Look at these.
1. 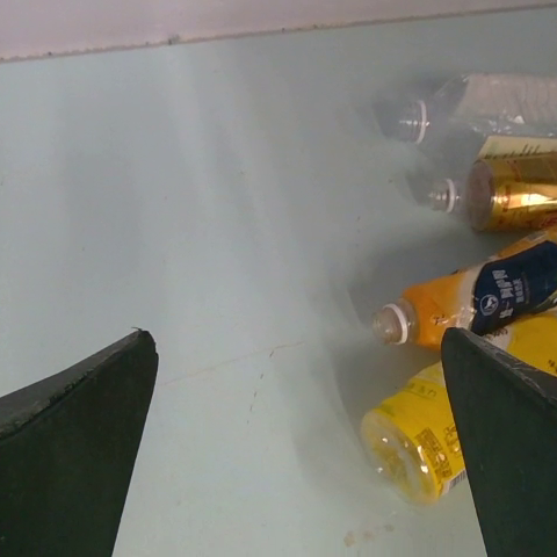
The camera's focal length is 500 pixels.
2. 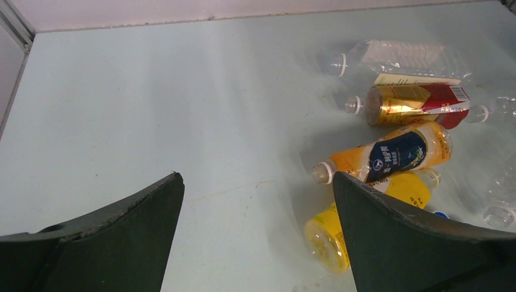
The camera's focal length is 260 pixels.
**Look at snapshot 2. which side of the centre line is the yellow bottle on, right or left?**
right

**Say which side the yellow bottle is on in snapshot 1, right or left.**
right

